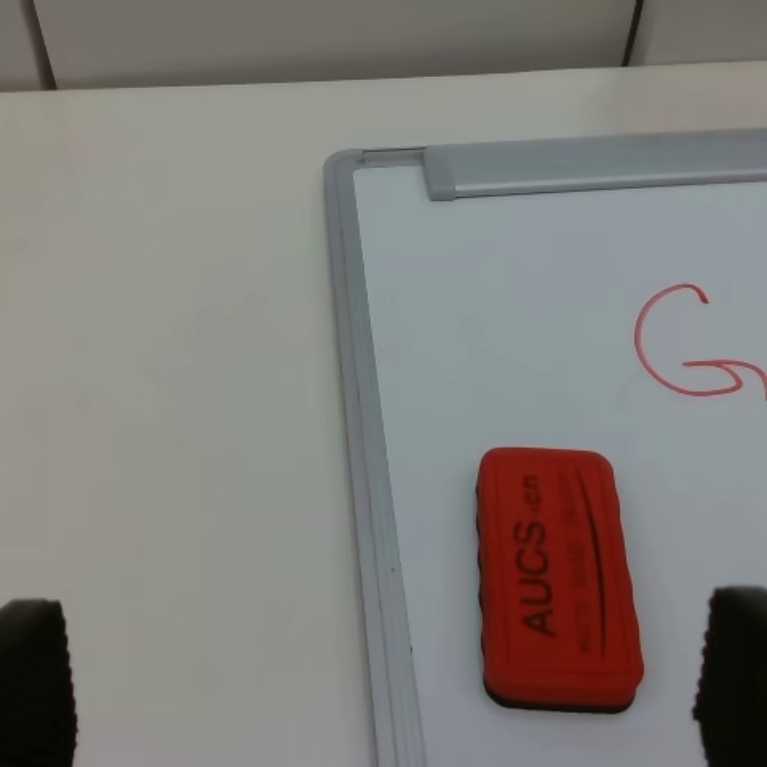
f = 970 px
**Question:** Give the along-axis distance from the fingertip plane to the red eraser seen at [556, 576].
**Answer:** 21.4 centimeters

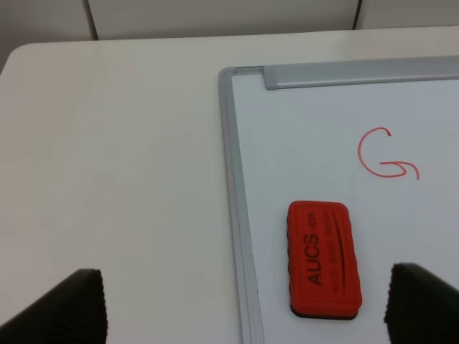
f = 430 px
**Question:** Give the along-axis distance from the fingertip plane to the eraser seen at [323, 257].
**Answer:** 21.4 centimeters

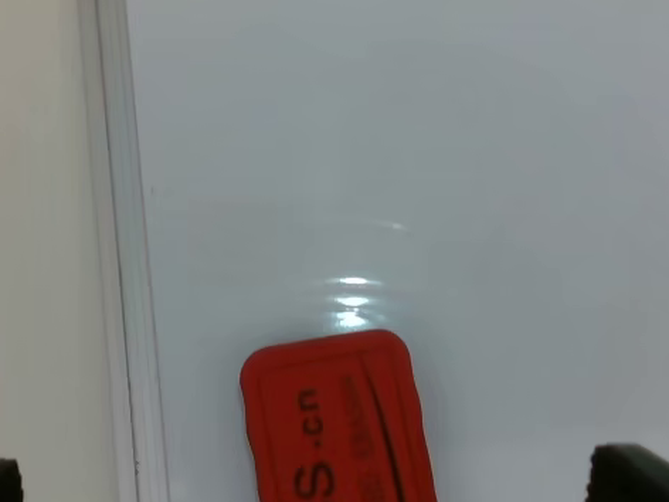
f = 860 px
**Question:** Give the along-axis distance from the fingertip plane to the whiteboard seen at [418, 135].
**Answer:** 19.6 centimeters

